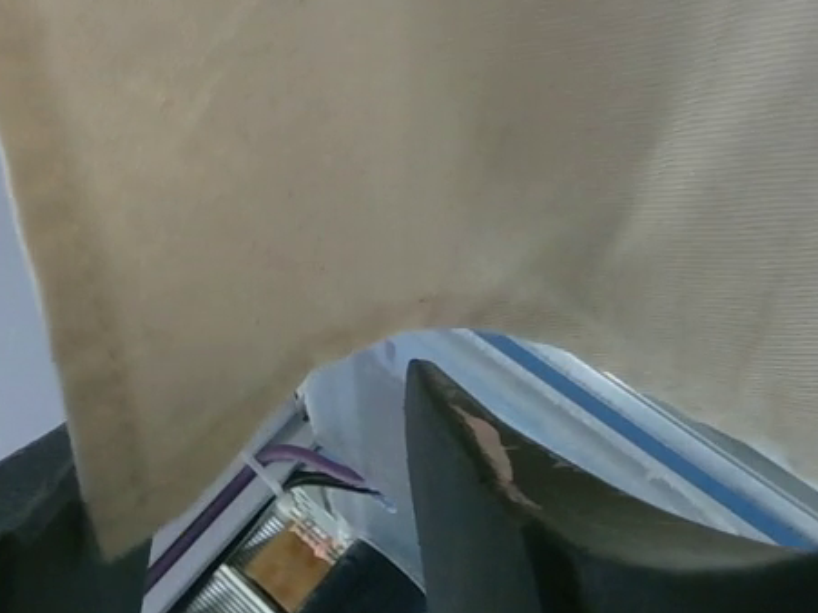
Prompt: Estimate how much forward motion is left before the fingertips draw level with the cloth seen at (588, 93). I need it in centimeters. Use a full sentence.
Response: Ignoring sideways offset, the cloth seen at (588, 93) is ahead of the fingertips along the gripper's pointing direction by 1.5 cm.

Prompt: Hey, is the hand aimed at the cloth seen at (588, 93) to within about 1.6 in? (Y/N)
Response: N.

